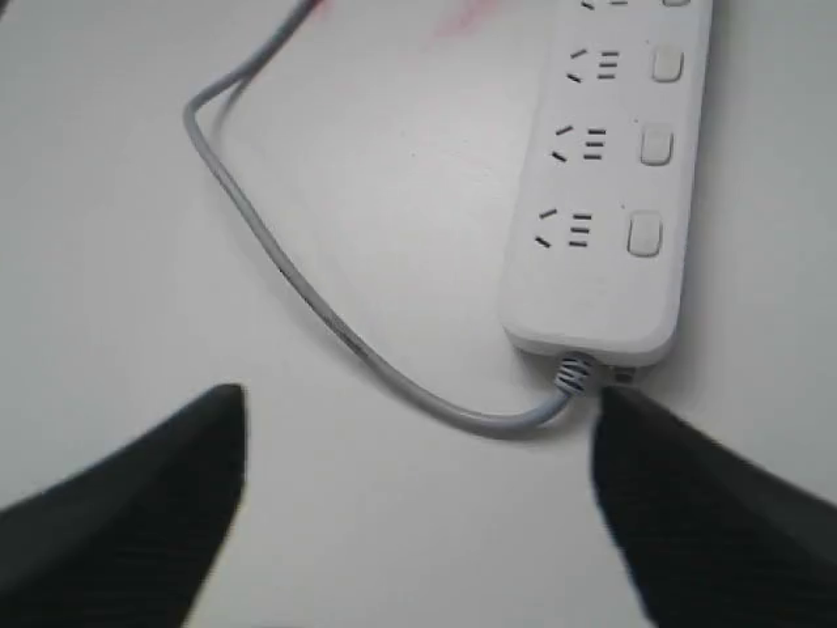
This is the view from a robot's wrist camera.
**need to line the fingers up with the switch at [646, 223], which way, left or right?**
Right.

**Looking at this frame, should the TCP go left to align with the power strip at [597, 245]?**
No.

**How far should I advance the hand so its fingertips are level with the power strip at [597, 245] in millimeters?**
150 mm.

**How far must the end effector move forward until its tips are level with the switch at [646, 223] in millimeters?**
149 mm.

